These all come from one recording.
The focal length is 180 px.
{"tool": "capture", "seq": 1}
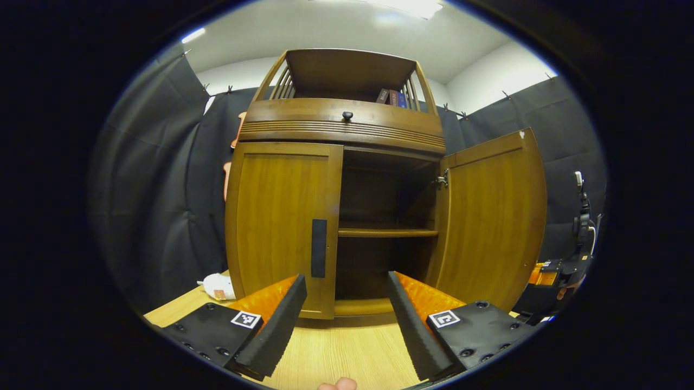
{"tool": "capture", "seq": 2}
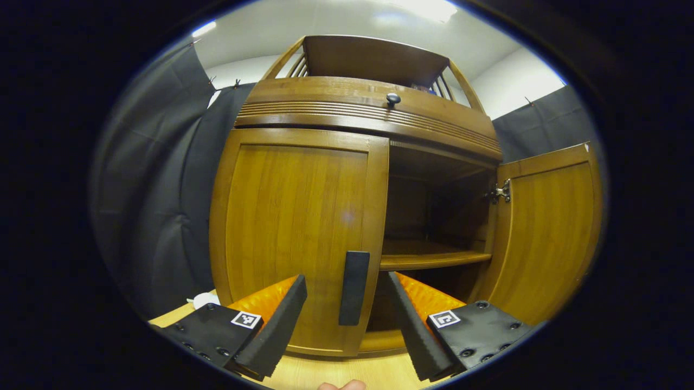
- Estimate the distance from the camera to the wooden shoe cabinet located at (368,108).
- Approximately 0.261 m.
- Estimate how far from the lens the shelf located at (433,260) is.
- Approximately 0.267 m.
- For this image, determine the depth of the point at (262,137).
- Approximately 0.243 m.
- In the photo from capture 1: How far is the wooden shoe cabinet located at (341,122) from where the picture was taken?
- Approximately 0.389 m.
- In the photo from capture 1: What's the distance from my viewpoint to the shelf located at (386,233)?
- Approximately 0.396 m.
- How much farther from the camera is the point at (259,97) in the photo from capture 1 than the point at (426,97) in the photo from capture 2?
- 0.125 m.
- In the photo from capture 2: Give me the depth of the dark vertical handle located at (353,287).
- Approximately 0.200 m.
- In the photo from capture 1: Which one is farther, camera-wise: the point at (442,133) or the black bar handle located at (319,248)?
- The point at (442,133).
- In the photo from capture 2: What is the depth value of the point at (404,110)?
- Approximately 0.265 m.
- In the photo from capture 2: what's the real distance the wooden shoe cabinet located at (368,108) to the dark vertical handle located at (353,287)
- Approximately 0.316 m.
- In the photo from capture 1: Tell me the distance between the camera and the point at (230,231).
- Approximately 0.348 m.
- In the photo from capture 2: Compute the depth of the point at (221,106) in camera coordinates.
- Approximately 0.734 m.
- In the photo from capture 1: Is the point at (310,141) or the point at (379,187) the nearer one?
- The point at (310,141).
